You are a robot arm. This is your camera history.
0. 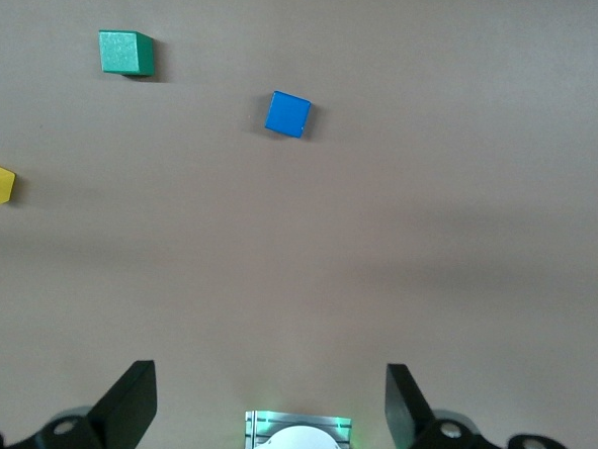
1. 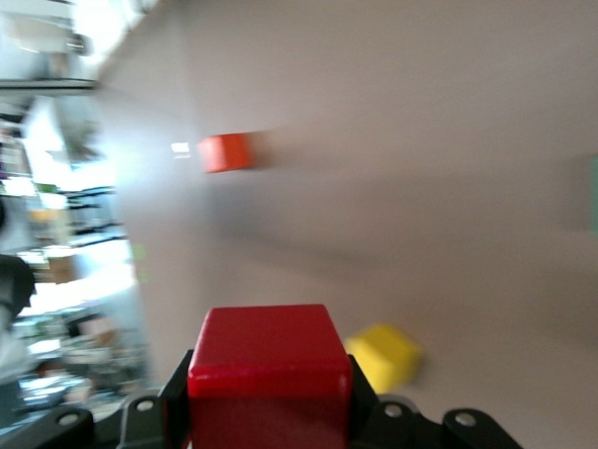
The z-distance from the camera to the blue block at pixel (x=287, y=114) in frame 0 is 511 mm.
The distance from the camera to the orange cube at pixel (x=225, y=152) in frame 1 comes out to 573 mm.
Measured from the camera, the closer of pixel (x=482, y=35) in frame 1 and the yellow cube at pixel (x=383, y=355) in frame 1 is pixel (x=482, y=35) in frame 1.
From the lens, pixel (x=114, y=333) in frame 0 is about 672 mm away.
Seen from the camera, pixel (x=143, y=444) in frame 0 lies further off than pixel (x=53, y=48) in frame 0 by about 201 mm.
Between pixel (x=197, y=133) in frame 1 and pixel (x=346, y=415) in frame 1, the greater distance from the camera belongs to pixel (x=197, y=133) in frame 1.
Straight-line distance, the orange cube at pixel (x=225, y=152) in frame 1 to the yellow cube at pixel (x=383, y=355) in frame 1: 356 mm.
